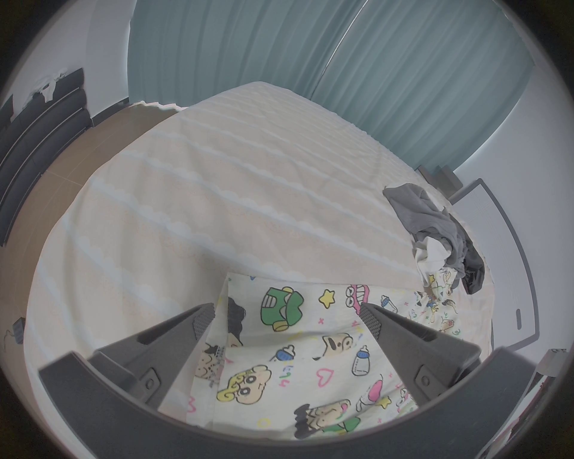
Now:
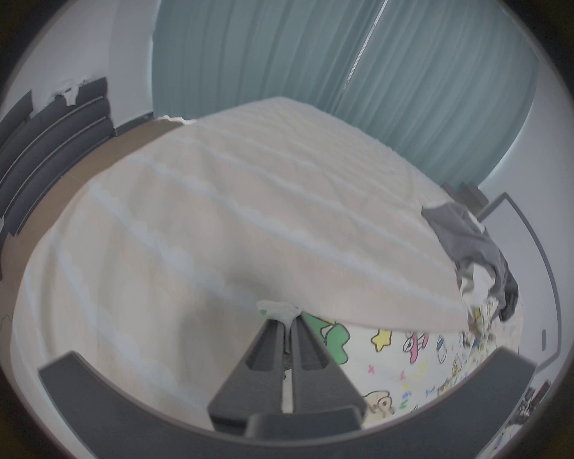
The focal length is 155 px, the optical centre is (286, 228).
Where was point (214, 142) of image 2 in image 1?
[196, 136]
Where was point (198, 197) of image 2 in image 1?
[189, 184]
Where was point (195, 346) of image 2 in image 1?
[196, 285]
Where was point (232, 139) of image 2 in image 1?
[212, 132]
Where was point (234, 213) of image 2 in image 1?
[218, 195]
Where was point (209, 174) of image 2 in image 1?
[196, 165]
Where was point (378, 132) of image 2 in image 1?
[355, 116]
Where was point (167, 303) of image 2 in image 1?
[175, 259]
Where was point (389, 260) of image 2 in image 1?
[340, 228]
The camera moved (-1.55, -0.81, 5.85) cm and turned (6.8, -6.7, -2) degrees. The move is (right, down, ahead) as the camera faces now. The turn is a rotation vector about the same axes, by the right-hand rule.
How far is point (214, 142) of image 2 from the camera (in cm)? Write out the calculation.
In image 1: (196, 136)
Lens distortion: too large to triangulate
Depth by eye ≈ 22.1 cm
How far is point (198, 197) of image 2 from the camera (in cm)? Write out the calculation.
In image 1: (189, 184)
Lens distortion: too large to triangulate
Depth by eye ≈ 14.6 cm
